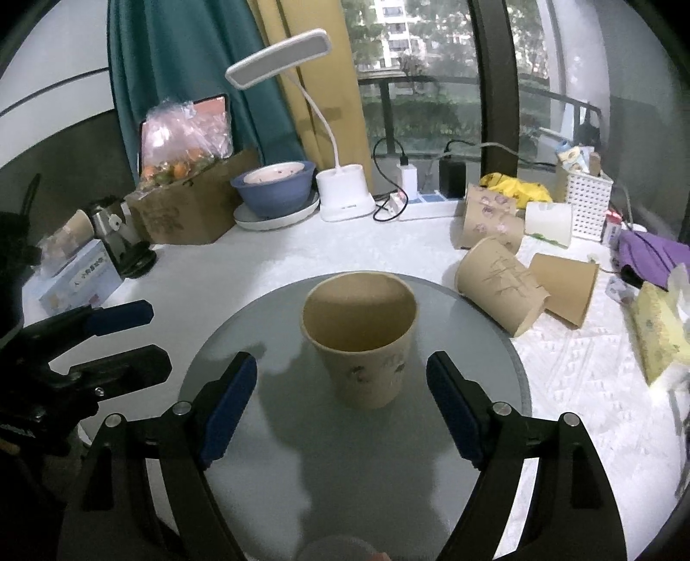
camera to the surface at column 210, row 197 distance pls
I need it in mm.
The depth is 433 millimetres.
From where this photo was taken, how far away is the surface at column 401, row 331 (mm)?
Roughly 177 millimetres from the viewpoint.
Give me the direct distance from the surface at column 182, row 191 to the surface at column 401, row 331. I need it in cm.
About 43 centimetres.
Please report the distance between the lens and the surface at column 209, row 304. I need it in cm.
Somewhere near 32 centimetres.
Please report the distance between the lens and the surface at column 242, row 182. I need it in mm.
About 458 millimetres from the camera.
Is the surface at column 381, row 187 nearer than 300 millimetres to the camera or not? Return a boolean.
false
